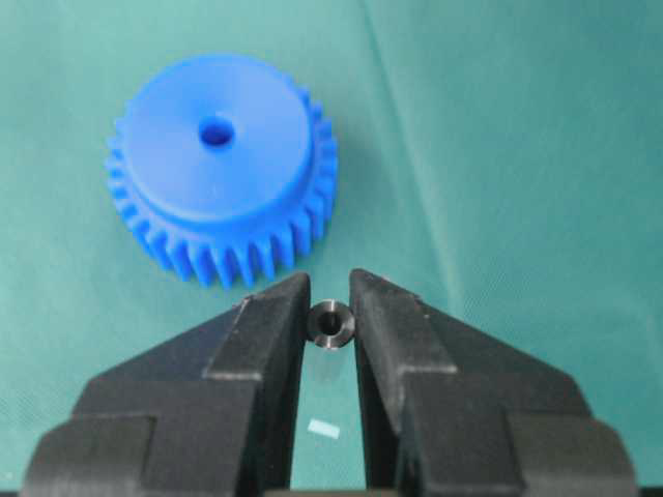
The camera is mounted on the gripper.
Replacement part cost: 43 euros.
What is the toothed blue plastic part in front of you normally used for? Transmitting rotation between machine parts
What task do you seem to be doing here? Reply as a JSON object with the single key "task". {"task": "gripping a small shaft, perhaps to assemble it with the gear"}
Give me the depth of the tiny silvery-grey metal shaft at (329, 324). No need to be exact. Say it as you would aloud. six inches
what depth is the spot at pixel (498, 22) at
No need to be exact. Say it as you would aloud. twelve inches
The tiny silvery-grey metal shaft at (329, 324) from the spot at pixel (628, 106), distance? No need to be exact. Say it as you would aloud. eight inches
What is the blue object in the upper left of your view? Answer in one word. Gear
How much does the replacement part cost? 43 euros
